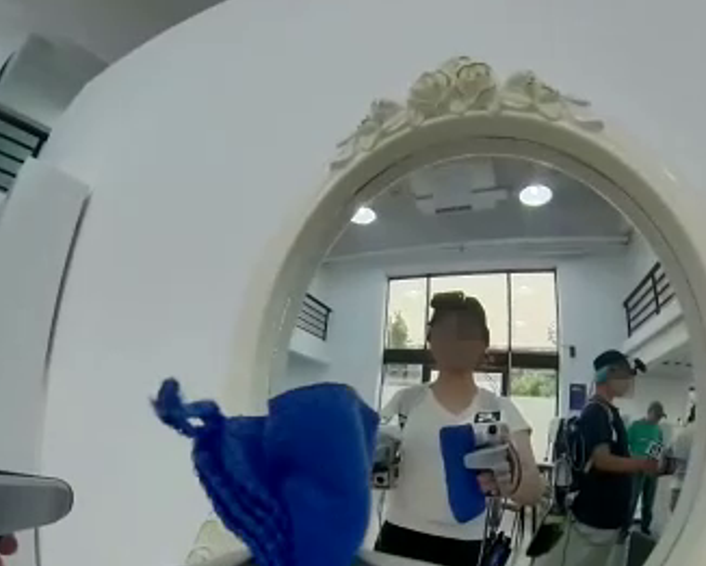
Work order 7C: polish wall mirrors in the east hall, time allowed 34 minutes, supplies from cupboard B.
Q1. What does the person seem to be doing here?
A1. They seem to be wiping a mirror with a blue cloth held in a gripper.

Q2. So how far away from us is the cloth seen at (295, 536) in this picture?
A2. Approximately 6.6 cm.

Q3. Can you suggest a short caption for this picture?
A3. Blue cloth before an ornate oval mirror

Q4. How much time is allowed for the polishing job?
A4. 34 minutes

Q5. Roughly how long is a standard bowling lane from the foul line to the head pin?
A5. About 18 metres (60 feet)

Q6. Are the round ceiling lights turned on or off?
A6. The round ceiling lights are turned on.

Q7. Need depth of point (174, 365) from the camera.
A7. Approximately 43.0 cm.

Q8. Roughly how far is the cloth seen at (295, 536) from point (55, 352) in the actual scene?
A8. Approximately 106.5 cm.

